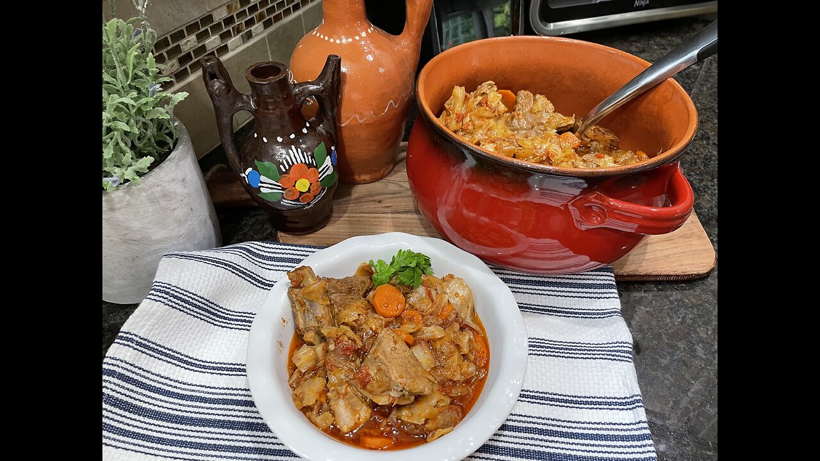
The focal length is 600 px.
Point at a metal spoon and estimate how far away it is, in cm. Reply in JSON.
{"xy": [656, 73], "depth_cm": 59.2}
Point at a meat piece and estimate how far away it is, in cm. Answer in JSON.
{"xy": [394, 372], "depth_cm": 46.8}
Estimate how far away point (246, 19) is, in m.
0.767
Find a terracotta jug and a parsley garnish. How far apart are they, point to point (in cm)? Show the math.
Terracotta jug: pixel (282, 140), depth ~ 59.5 cm
Parsley garnish: pixel (401, 268), depth ~ 55.2 cm
Gap in the image plane ~ 17.2 cm
Depth gap = 59.5 - 55.2 = 4.3 cm
Total distance = sqrt(gap in the image plane**2 + depth gap**2) = sqrt(17.2**2 + 4.3**2) = 17.7 cm
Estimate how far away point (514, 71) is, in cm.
68.5
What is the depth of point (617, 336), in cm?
55.3
